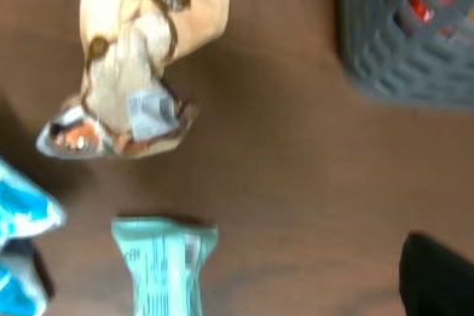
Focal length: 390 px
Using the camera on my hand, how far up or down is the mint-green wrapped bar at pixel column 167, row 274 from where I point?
Go 6.1 inches down.
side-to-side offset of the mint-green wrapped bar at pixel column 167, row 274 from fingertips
For the mint-green wrapped bar at pixel column 167, row 274: 0.3 inches left.
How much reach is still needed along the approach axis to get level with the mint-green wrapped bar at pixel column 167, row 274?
5.5 inches from the fingertips.
